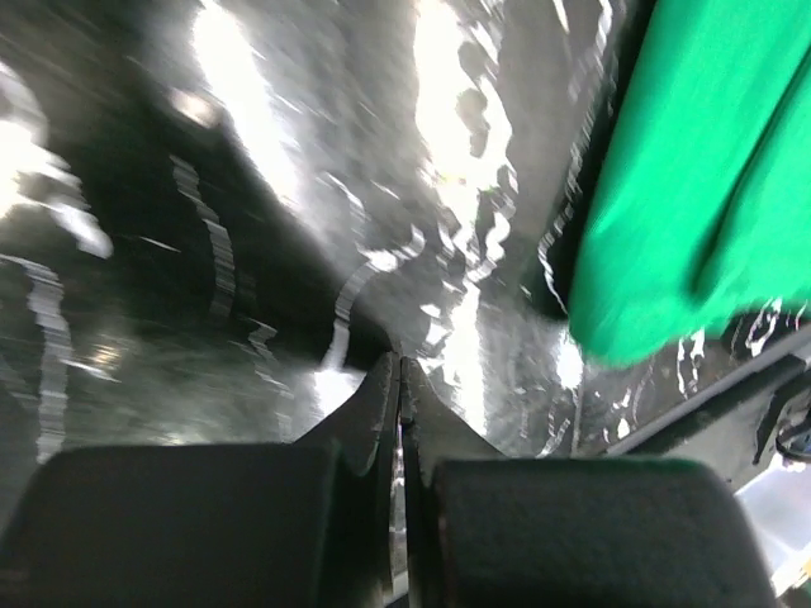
Input: Compute the distance along the gripper's forward axis from the finger tips to the green cloth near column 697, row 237. Use m.
Output: 0.063 m.
Input: What's the left-right separation from the fingertips to the green cloth (m)?
Output: 0.114 m right.
